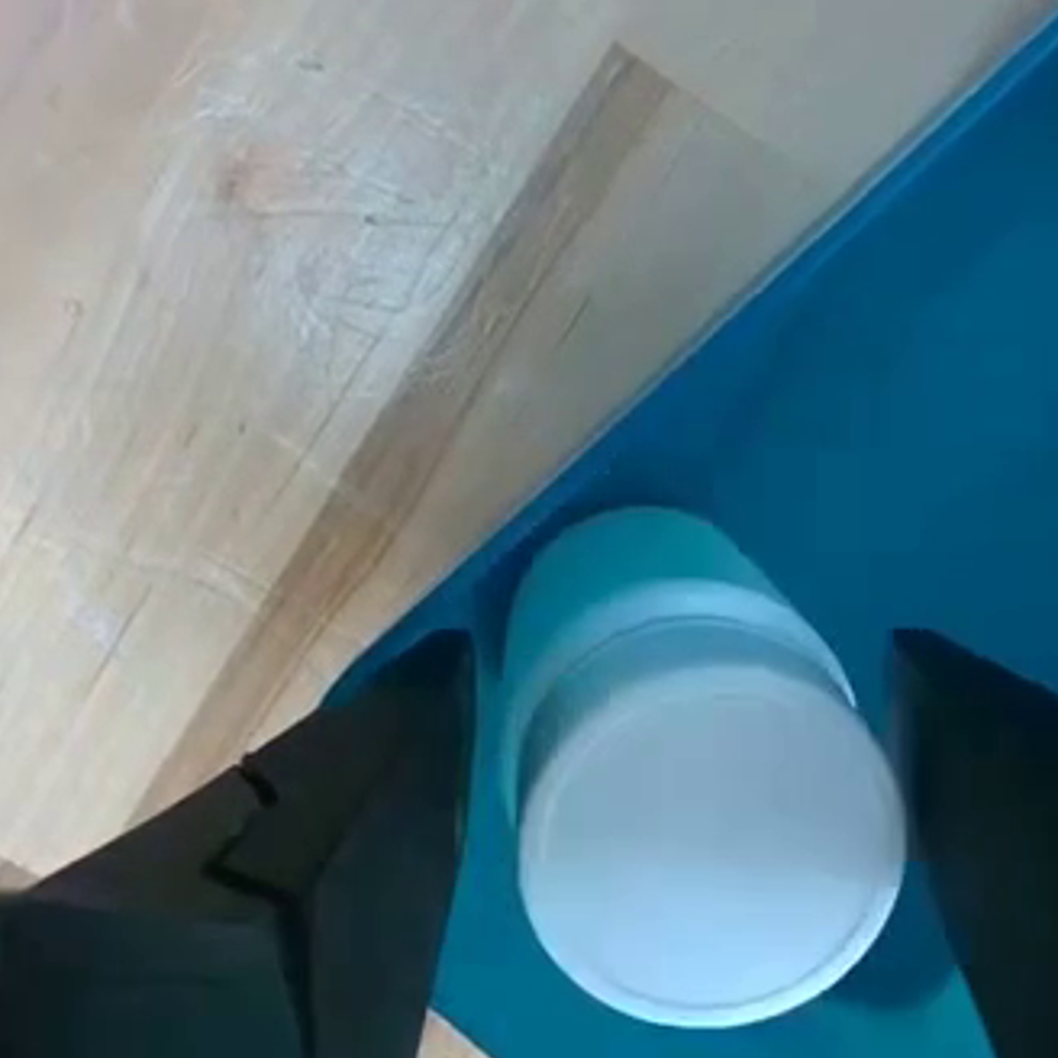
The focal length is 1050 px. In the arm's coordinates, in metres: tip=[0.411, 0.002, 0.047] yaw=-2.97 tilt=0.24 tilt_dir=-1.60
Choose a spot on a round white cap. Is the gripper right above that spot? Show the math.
Round white cap: pixel (701, 804)
Going straight down, the gripper lands at: (701, 687)
Error right in the image: about -0.004 m
Error up in the image: about 0.000 m
Image right, in the arm's axes = (cos(yaw), sin(yaw)) = (cos(-2.97), sin(-2.97)) = (-0.985, -0.171)
Image up, in the arm's axes = (-sin(yaw), cos(yaw)) = (0.171, -0.985)
Move = error right * image right + error up * image up = -0.004 * (-0.985, -0.171) + 0.000 * (0.171, -0.985) = (0.004, 0.001) m
Goal = tip + move = (0.411, 0.002) + (0.004, 0.001) = (0.415, 0.003) m
Length of the move = sqrt(0.004^2 + 0.001^2) = 0.004 m
Lined up (within 0.02 m)? 0.004 < 0.02, so yes
